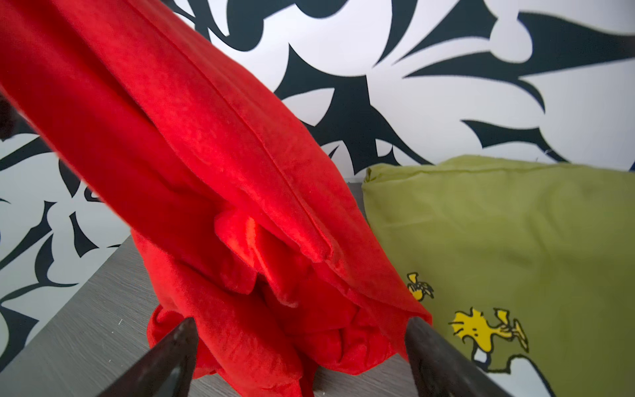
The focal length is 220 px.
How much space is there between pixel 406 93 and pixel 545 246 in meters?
0.246

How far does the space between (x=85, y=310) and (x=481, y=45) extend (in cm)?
85.0

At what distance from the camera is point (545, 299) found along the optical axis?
186 mm

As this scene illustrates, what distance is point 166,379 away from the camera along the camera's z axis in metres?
0.072

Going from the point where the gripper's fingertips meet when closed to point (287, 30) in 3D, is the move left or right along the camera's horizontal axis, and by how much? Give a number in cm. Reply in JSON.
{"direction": "left", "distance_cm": 2.5}

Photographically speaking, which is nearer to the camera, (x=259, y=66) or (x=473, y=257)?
(x=473, y=257)

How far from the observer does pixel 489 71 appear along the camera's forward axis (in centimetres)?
28.7

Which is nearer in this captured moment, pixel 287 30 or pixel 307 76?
pixel 287 30

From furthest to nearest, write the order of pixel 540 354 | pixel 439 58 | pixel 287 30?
pixel 287 30 → pixel 439 58 → pixel 540 354

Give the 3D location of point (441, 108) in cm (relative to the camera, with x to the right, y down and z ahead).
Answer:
(20.7, -13.1, 33.6)

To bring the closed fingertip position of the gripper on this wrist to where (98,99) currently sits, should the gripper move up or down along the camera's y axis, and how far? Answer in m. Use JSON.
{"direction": "up", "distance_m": 0.098}

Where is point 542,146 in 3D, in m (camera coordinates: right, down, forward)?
(0.340, -0.072, 0.317)

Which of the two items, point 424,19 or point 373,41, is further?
point 373,41

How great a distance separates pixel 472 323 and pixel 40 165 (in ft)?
2.906

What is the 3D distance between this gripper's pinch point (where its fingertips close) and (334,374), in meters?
0.211

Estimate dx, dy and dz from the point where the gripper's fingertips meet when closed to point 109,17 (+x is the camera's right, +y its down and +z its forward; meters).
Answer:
(-0.082, -0.124, 0.001)

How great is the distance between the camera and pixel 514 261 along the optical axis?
0.211 m

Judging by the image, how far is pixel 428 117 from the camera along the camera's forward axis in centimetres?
35.1

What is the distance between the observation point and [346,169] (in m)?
0.483

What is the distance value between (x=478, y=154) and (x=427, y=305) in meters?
0.267

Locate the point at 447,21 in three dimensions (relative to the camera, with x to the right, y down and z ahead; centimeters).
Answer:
(17.6, -20.5, 27.2)

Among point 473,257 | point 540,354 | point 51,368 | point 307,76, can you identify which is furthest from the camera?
point 51,368

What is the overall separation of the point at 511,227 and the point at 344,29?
312 mm

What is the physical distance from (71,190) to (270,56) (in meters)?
0.634

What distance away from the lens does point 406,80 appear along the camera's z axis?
0.331 metres

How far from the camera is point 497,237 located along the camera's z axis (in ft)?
0.750

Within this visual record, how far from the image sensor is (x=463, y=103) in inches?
12.64
